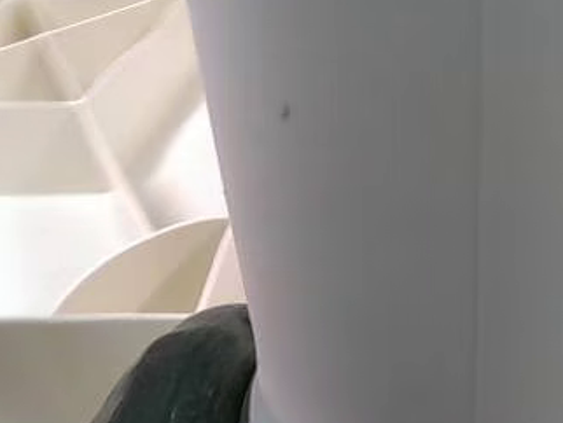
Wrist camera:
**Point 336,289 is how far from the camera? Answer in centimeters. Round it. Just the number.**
6

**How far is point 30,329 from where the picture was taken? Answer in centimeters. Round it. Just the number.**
13

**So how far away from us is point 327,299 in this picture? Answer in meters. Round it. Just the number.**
0.06

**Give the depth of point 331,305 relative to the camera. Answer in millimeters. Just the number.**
56

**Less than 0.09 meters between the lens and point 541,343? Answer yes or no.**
Yes.

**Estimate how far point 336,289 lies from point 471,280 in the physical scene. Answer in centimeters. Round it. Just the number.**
1

